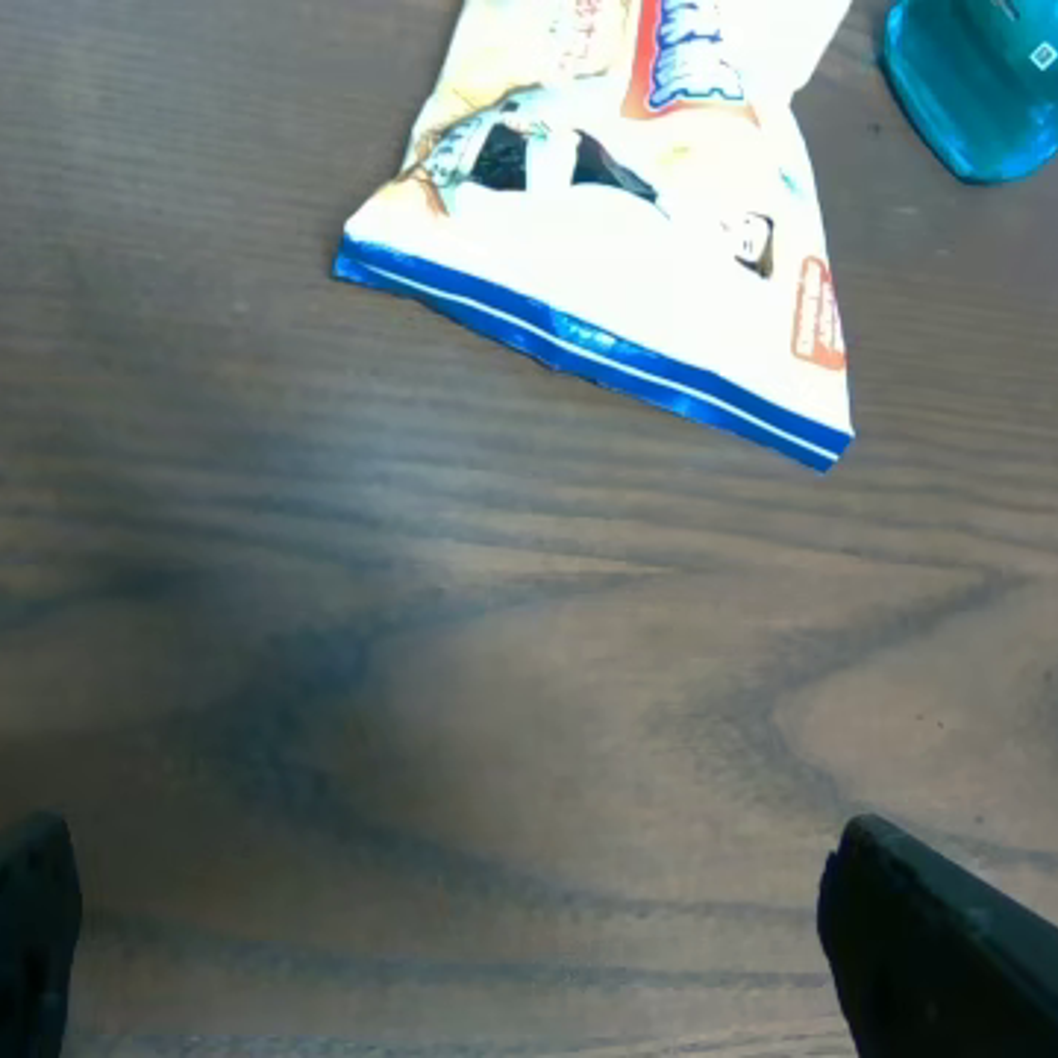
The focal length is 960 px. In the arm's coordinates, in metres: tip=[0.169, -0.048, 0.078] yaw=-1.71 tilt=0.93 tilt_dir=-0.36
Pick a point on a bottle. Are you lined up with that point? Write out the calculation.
Bottle: at (997, 63)
Spot straight below the gripper: (295, 919)
Gap right in the picture: about 0.201 m
Gap up in the picture: about 0.255 m
Picture right, in the arm's axes = (cos(yaw), sin(yaw)) = (cos(-1.71), sin(-1.71)) = (-0.139, -0.990)
Picture up, in the arm's axes = (-sin(yaw), cos(yaw)) = (0.990, -0.139)
Move = gap right * picture right + gap up * picture up = 0.201 * (-0.139, -0.990) + 0.255 * (0.990, -0.139) = (0.225, -0.234) m
New position = tip + move = (0.169, -0.048) + (0.225, -0.234) = (0.394, -0.282) m
Length of the move = sqrt(0.225^2 + (-0.234)^2) = 0.325 m
Lined up (within 0.02 m)? 0.325 >= 0.02, so no
